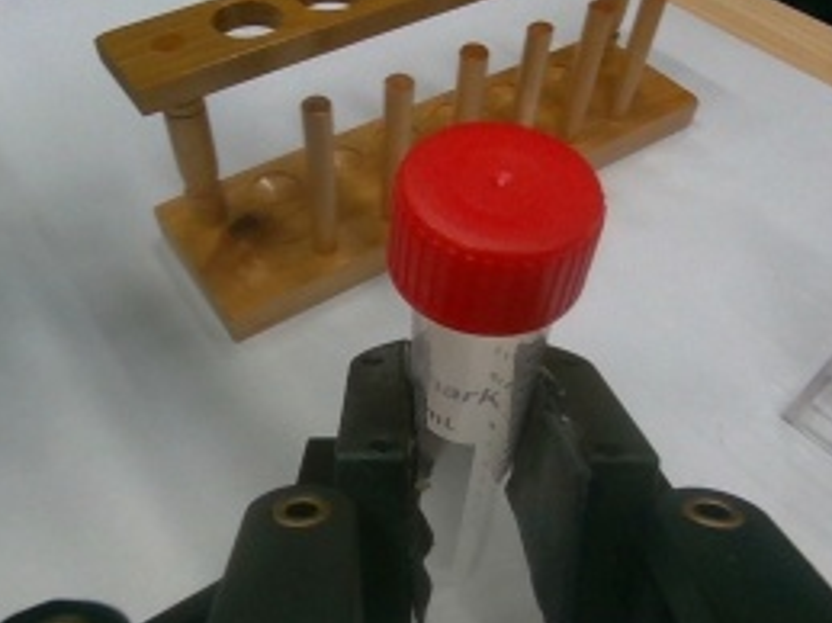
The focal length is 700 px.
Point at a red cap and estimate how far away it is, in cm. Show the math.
Pixel: (499, 203)
Endpoints: (393, 228), (602, 228)
Apparent size = 602 - 393 = 209 px
Actual size: about 1.6 cm
Distance from the camera = focal length * actual size / apparent size = 700 * 1.6 / 209 = 5.4 cm
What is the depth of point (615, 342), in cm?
25.5
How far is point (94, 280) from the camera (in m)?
0.268
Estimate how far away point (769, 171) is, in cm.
31.5
